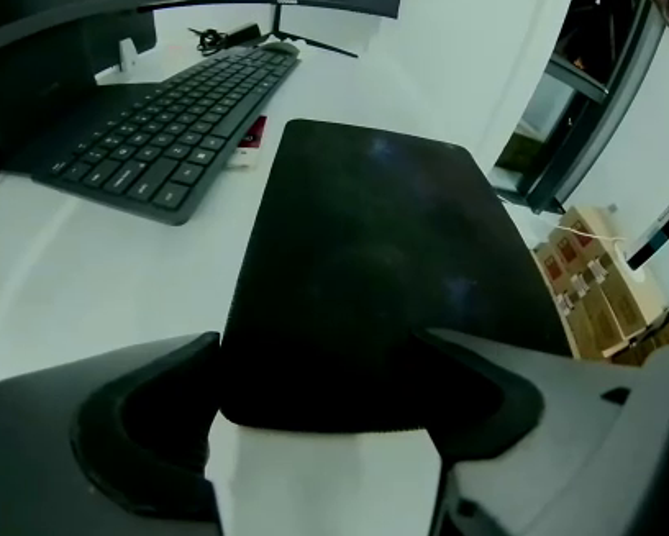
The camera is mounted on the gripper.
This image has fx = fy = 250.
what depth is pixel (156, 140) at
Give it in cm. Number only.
14.1

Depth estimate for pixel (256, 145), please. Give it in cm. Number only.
18.8

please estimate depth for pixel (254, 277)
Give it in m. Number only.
0.121

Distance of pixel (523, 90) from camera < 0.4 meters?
no

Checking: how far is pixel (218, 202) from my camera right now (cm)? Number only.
14.6

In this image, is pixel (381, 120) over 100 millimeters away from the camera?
yes

